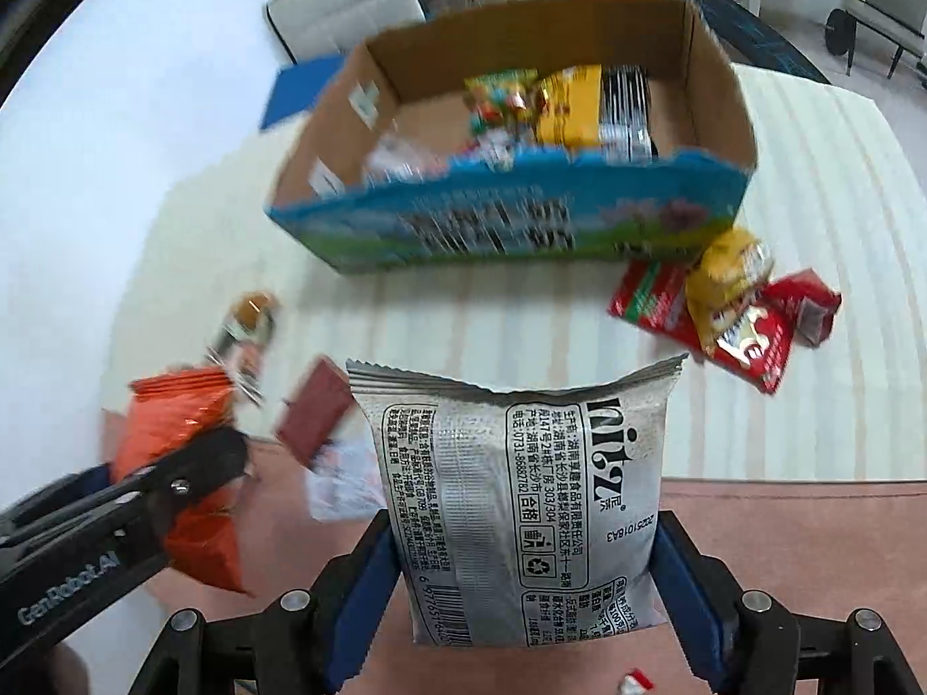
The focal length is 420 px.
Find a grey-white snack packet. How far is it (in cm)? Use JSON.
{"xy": [521, 503], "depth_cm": 9.7}
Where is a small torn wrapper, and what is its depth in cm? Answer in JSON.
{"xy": [626, 685], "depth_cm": 22.2}
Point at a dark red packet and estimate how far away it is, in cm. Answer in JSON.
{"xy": [315, 415], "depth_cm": 31.8}
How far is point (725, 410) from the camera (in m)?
0.277
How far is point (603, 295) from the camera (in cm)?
30.9
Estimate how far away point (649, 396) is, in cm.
9.9
